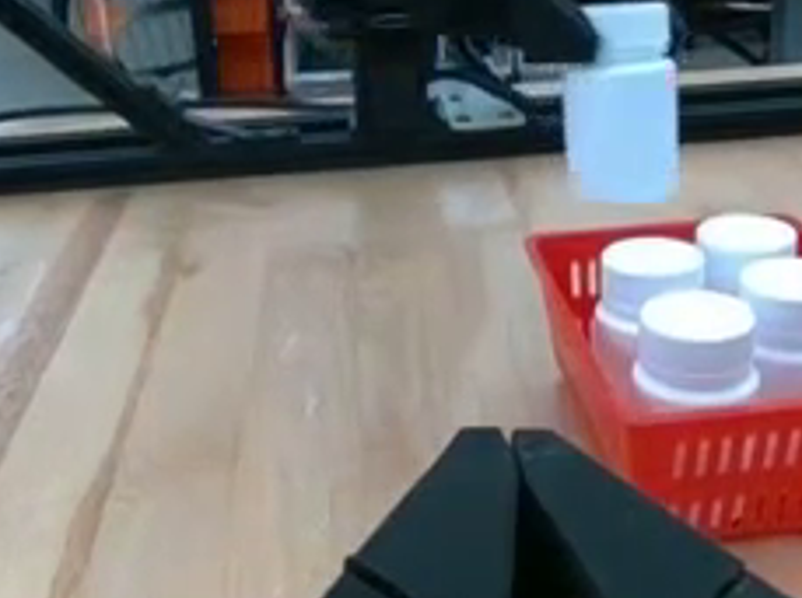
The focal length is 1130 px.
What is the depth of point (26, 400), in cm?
48.9
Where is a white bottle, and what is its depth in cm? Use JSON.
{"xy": [621, 92], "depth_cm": 39.9}
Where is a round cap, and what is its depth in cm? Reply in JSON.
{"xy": [793, 288], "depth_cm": 36.5}
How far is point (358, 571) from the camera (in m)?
0.07
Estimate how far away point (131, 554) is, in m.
0.38
